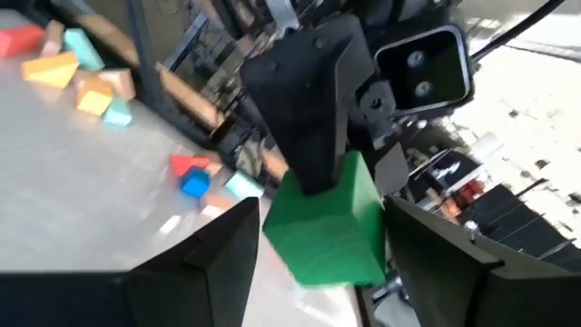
<question>Any idea how wide the blue block at (196,177) is?</question>
<answer>approx. 39 mm</answer>
<question>At what distance from the camera does the red block at (21,40) appear?</question>
<answer>approx. 351 mm</answer>
<question>Please tell me the depth of the blue block at (196,177) as seen from the camera.</question>
<answer>approx. 412 mm</answer>
<question>What depth would a depth sensor at the camera report for the teal block at (77,44)?</question>
<answer>approx. 406 mm</answer>
